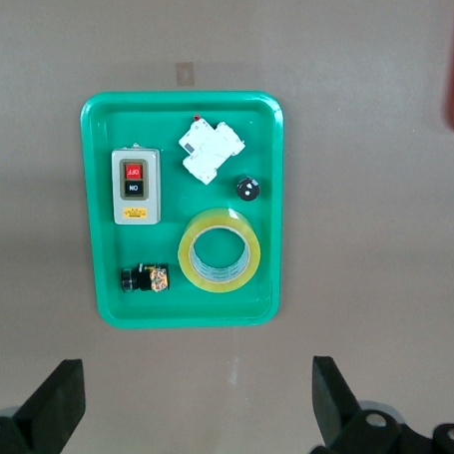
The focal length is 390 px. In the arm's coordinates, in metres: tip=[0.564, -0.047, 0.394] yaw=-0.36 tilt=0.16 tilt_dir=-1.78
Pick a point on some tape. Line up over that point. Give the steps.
Tape: at (216, 279)
Where the gripper would land: (210, 193)
Offset right in the image ≈ 0.006 m
Offset up in the image ≈ -0.114 m
Image right, in the arm's axes = (cos(yaw), sin(yaw)) = (cos(-0.36), sin(-0.36)) = (0.936, -0.352)
Image up, in the arm's axes = (-sin(yaw), cos(yaw)) = (0.352, 0.936)
Move = offset right × image right + offset up × image up = 0.006 × (0.936, -0.352) + (-0.114) × (0.352, 0.936) = (-0.035, -0.109) m
Goal = tip + move = (0.564, -0.047) + (-0.035, -0.109) = (0.529, -0.156) m
Distance to move = √((-0.035)² + (-0.109)²) = 0.114 m
Lined up already (within 0.02 m)? 0.114 ≥ 0.02, so no
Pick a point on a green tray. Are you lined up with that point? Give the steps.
Green tray: at (149, 119)
Where the gripper would land: (210, 193)
Offset right in the image ≈ -0.080 m
Offset up in the image ≈ 0.104 m
Image right, in the arm's axes = (cos(yaw), sin(yaw)) = (cos(-0.36), sin(-0.36)) = (0.936, -0.352)
Image up, in the arm's axes = (-sin(yaw), cos(yaw)) = (0.352, 0.936)
Move = offset right × image right + offset up × image up = -0.080 × (0.936, -0.352) + 0.104 × (0.352, 0.936) = (-0.038, 0.126) m
Goal = tip + move = (0.564, -0.047) + (-0.038, 0.126) = (0.526, 0.079) m
Distance to move = √((-0.038)² + 0.126²) = 0.132 m
Lined up (within 0.02 m)? 0.132 ≥ 0.02, so no
